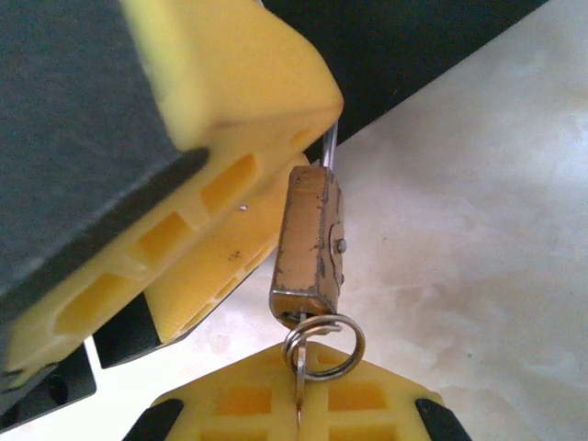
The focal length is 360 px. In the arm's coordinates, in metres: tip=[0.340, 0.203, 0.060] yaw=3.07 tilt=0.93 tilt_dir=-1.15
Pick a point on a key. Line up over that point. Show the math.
Key: pixel (300, 386)
Where the gripper would land: (366, 357)
Error right in the image ≈ 0.016 m, ignoring height (the point only appears left of the landing spot because of the viewpoint)
Error up in the image ≈ -0.004 m
Image right, in the arm's axes = (cos(yaw), sin(yaw)) = (cos(3.07), sin(3.07)) = (-0.997, 0.072)
Image up, in the arm's axes = (-sin(yaw), cos(yaw)) = (-0.072, -0.997)
Move = error right × image right + error up × image up = 0.016 × (-0.997, 0.072) + (-0.004) × (-0.072, -0.997) = (-0.016, 0.005) m
Goal = tip + move = (0.340, 0.203) + (-0.016, 0.005) = (0.324, 0.208) m
Length of the move = √((-0.016)² + 0.005²) = 0.017 m
Already lined up (within 0.02 m)? 0.017 < 0.02, so yes
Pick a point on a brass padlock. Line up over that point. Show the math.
Brass padlock: pixel (309, 241)
Where the gripper would land: (366, 357)
Error right in the image ≈ 0.022 m, ignoring height (the point only appears left of the landing spot because of the viewpoint)
Error up in the image ≈ 0.022 m
Image right, in the arm's axes = (cos(yaw), sin(yaw)) = (cos(3.07), sin(3.07)) = (-0.997, 0.072)
Image up, in the arm's axes = (-sin(yaw), cos(yaw)) = (-0.072, -0.997)
Move = error right × image right + error up × image up = 0.022 × (-0.997, 0.072) + 0.022 × (-0.072, -0.997) = (-0.024, -0.020) m
Goal = tip + move = (0.340, 0.203) + (-0.024, -0.020) = (0.316, 0.183) m
Length of the move = √((-0.024)² + (-0.020)²) = 0.031 m
Already lined up (within 0.02 m)? 0.031 ≥ 0.02, so no
